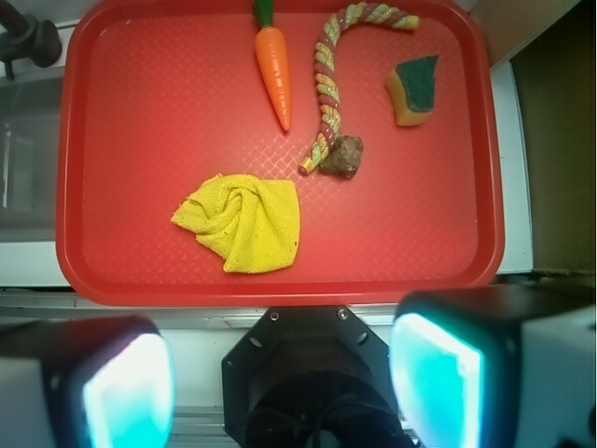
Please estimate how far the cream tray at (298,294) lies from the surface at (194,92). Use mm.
no cream tray in view
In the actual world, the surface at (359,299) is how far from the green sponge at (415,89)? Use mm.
about 191 millimeters
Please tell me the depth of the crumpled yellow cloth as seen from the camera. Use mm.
about 262 millimeters
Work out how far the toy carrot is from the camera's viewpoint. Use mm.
about 273 millimeters
